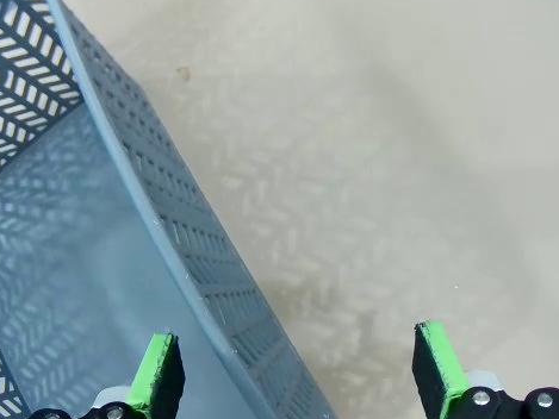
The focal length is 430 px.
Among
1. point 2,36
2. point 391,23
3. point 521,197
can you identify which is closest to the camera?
point 2,36

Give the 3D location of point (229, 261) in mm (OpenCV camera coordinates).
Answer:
(-26, 27, 220)

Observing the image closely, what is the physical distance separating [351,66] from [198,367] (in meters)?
0.210

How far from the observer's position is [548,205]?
23.0 centimetres

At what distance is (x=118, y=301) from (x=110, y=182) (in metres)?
0.078

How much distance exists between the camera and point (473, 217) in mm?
237

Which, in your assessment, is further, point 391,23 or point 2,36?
point 391,23

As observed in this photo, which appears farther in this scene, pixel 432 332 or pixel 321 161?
pixel 321 161

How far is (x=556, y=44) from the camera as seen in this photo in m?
0.241

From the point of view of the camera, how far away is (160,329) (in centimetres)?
25.5

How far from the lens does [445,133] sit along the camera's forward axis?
24.7cm

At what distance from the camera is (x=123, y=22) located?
29.5 centimetres

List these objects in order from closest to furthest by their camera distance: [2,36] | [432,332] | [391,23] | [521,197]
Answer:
[432,332] < [2,36] < [521,197] < [391,23]

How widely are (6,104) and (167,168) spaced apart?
0.454 ft

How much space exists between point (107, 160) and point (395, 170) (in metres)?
0.186

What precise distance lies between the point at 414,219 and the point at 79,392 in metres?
0.247

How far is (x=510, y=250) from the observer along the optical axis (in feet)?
0.761

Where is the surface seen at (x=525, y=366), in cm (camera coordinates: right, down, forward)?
(14.8, 9.6, 22.1)

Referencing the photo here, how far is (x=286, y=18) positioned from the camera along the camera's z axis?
0.274 m

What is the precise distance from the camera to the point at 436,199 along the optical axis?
24.2 centimetres

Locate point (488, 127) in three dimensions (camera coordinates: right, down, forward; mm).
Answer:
(129, -50, 243)

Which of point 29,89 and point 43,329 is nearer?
point 29,89

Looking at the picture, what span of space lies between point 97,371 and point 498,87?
12.66 inches
